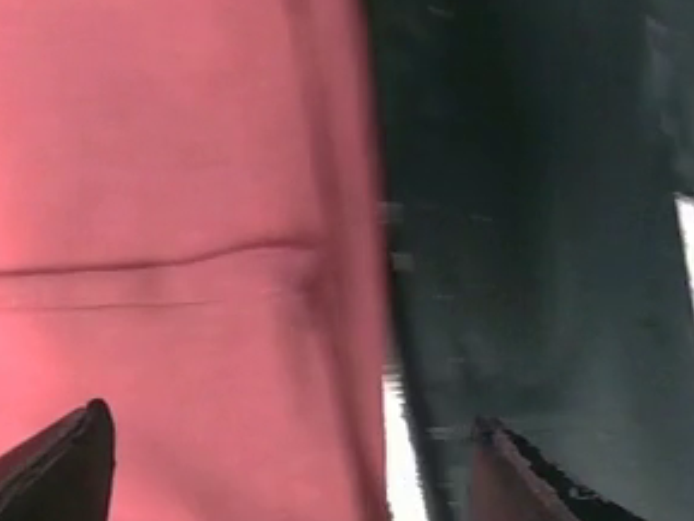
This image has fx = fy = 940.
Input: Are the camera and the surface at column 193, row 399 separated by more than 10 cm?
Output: Yep.
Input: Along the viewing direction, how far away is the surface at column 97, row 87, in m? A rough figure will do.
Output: 0.22 m.
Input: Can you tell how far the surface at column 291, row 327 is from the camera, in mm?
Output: 221 mm.
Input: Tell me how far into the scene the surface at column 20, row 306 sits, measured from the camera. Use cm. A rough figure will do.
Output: 24 cm.
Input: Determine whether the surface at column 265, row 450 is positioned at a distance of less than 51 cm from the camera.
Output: Yep.
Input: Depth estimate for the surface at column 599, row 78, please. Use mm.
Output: 195 mm.
